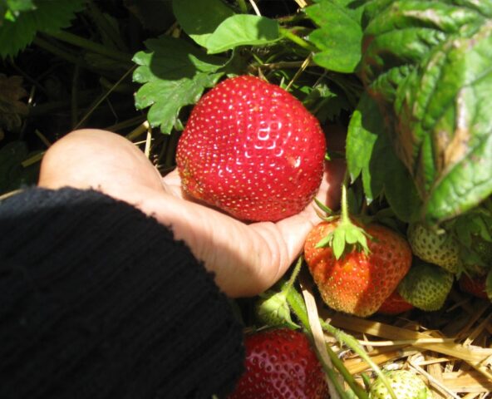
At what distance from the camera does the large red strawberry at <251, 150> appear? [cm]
37 cm
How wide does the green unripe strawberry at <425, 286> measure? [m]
0.02 m
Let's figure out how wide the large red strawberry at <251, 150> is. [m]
0.05 m
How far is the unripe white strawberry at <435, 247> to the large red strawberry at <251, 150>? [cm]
8 cm
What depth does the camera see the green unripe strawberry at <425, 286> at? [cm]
39 cm
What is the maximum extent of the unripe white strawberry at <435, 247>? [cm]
2 cm
